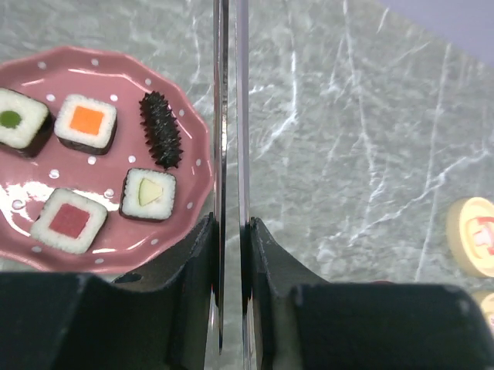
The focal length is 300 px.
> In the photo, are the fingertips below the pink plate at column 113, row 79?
Yes.
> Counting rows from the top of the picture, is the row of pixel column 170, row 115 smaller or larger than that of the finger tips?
The row number is smaller for pixel column 170, row 115.
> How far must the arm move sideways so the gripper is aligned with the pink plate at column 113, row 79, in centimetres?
Should be 11.9 cm to the left.
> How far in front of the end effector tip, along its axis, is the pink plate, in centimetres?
Something like 17.2 cm.
